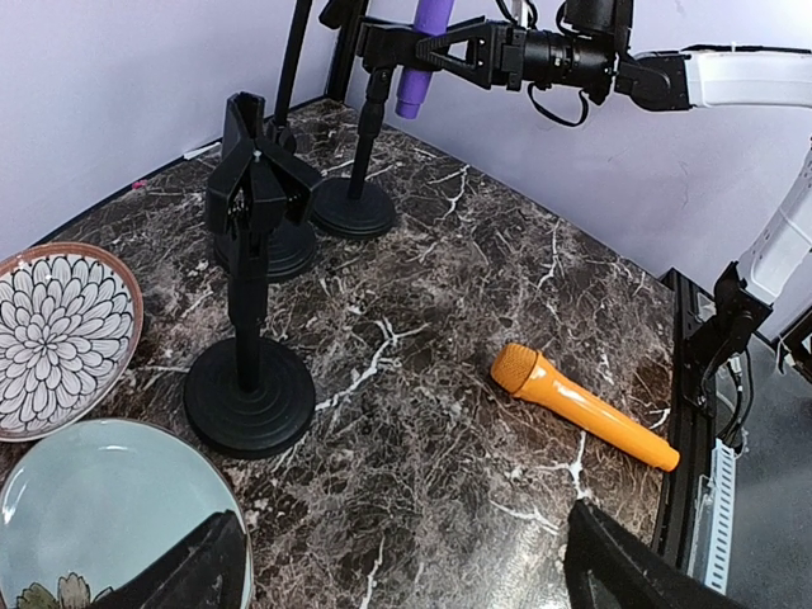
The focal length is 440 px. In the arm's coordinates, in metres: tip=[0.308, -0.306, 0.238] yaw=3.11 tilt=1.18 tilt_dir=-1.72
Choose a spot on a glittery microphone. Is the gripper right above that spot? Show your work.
Glittery microphone: at (435, 22)
Going straight down, the gripper lands at: (319, 597)
Offset right in the image ≈ 0.034 m
Offset up in the image ≈ 0.439 m
Image right, in the arm's axes = (cos(yaw), sin(yaw)) = (cos(3.11), sin(3.11)) = (-1.000, 0.032)
Image up, in the arm's axes = (-sin(yaw), cos(yaw)) = (-0.032, -1.000)
Move = offset right × image right + offset up × image up = 0.034 × (-1.000, 0.032) + 0.439 × (-0.032, -1.000) = (-0.048, -0.438) m
New position = tip + move = (0.308, -0.306) + (-0.048, -0.438) = (0.260, -0.744) m
Length of the move = √((-0.048)² + (-0.438)²) = 0.441 m
Lined up (within 0.02 m)? 0.441 ≥ 0.02, so no
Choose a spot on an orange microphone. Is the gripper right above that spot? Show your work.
Orange microphone: at (520, 368)
Going straight down, the gripper lands at: (319, 597)
Offset right in the image ≈ 0.161 m
Offset up in the image ≈ 0.192 m
Image right, in the arm's axes = (cos(yaw), sin(yaw)) = (cos(3.11), sin(3.11)) = (-1.000, 0.032)
Image up, in the arm's axes = (-sin(yaw), cos(yaw)) = (-0.032, -1.000)
Move = offset right × image right + offset up × image up = 0.161 × (-1.000, 0.032) + 0.192 × (-0.032, -1.000) = (-0.167, -0.187) m
New position = tip + move = (0.308, -0.306) + (-0.167, -0.187) = (0.141, -0.493) m
Length of the move = √((-0.167)² + (-0.187)²) = 0.251 m
Lined up (within 0.02 m)? 0.251 ≥ 0.02, so no
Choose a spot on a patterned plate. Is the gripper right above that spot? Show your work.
Patterned plate: at (71, 307)
Going straight down, the gripper lands at: (319, 597)
Offset right in the image ≈ -0.259 m
Offset up in the image ≈ 0.200 m
Image right, in the arm's axes = (cos(yaw), sin(yaw)) = (cos(3.11), sin(3.11)) = (-1.000, 0.032)
Image up, in the arm's axes = (-sin(yaw), cos(yaw)) = (-0.032, -1.000)
Move = offset right × image right + offset up × image up = -0.259 × (-1.000, 0.032) + 0.200 × (-0.032, -1.000) = (0.253, -0.208) m
New position = tip + move = (0.308, -0.306) + (0.253, -0.208) = (0.561, -0.514) m
Length of the move = √(0.253² + (-0.208)²) = 0.328 m
Lined up (within 0.02 m)? 0.328 ≥ 0.02, so no
